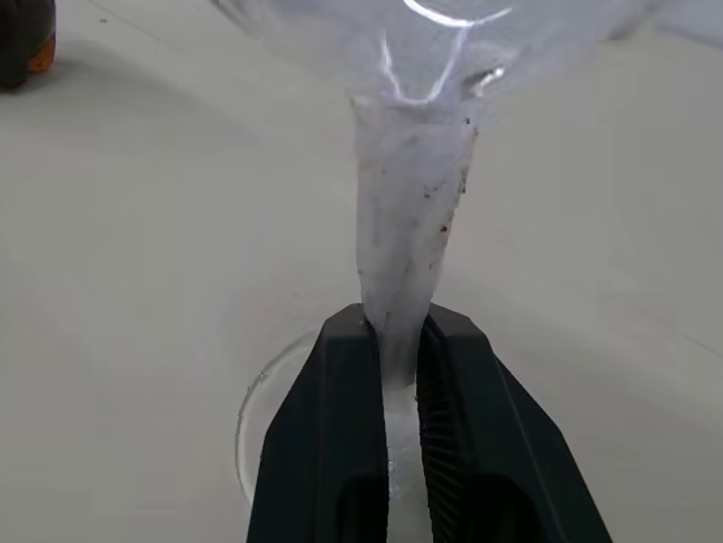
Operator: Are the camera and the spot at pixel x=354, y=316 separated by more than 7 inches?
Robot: no
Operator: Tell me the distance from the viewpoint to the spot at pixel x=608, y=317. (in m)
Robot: roughly 0.183 metres
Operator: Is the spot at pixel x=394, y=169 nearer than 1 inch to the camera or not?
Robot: no
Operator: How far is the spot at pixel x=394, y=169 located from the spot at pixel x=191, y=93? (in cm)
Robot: roughly 21.5 centimetres
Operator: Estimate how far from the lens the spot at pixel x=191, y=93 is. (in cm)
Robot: roughly 26.1 centimetres
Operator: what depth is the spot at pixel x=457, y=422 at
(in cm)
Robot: roughly 6.6 centimetres
